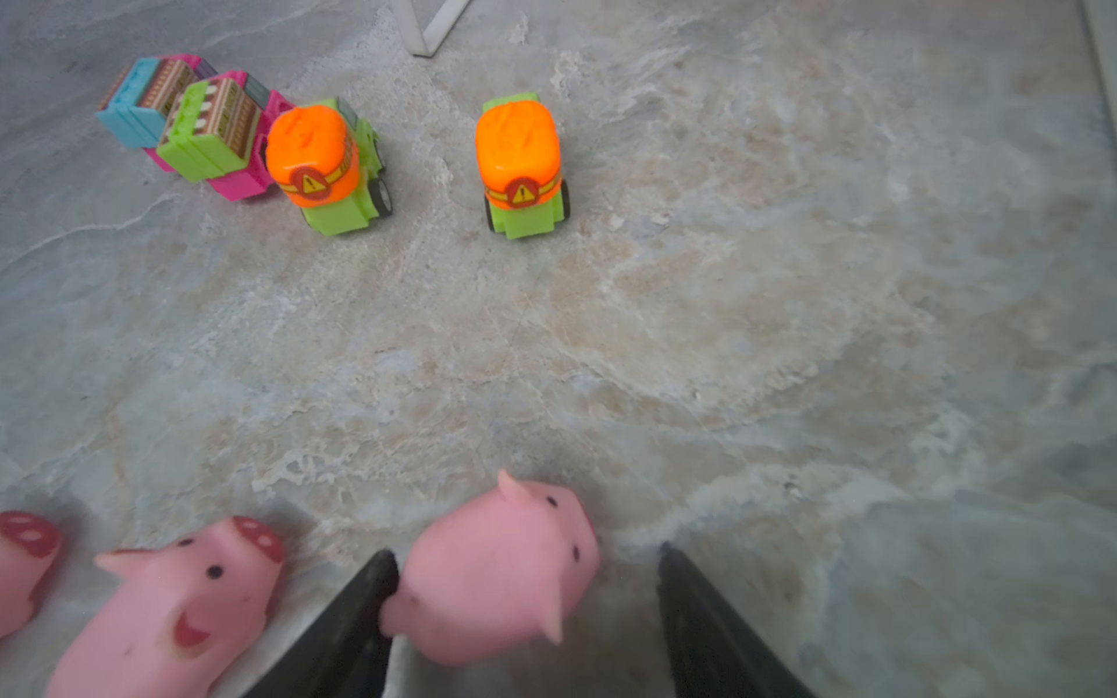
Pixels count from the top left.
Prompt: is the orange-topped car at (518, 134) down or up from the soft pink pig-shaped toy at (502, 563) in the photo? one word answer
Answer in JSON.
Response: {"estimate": "up"}

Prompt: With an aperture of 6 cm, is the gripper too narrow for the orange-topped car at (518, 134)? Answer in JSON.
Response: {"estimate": false}

